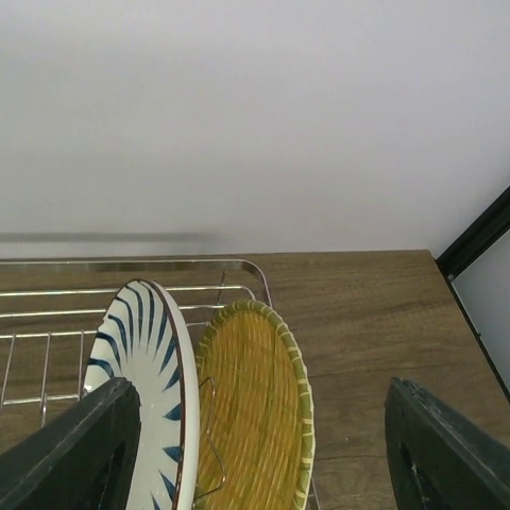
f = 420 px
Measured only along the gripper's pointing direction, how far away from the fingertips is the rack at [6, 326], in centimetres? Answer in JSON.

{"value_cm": 26.2}

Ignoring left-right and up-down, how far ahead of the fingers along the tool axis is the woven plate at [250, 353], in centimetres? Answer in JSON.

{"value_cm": 18.8}

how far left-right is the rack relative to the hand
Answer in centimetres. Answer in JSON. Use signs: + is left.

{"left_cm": 25.1}

